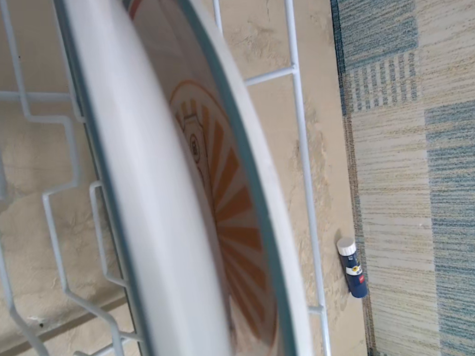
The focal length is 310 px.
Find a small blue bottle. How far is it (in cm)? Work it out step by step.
Location: (356, 280)
Opposite edges: (344, 237), (361, 297)
Apparent span = √((361 - 344)² + (297 - 237)²) = 62 px
Physical span ≈ 10.1 cm
Depth = focal length · physical span / apparent span = 310 · 10.1 / 62 = 50.5 cm
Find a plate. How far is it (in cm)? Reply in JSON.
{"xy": [224, 95], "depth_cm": 6.2}
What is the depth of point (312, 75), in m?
0.42
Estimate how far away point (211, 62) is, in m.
0.07
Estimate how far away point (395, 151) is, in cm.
50.5
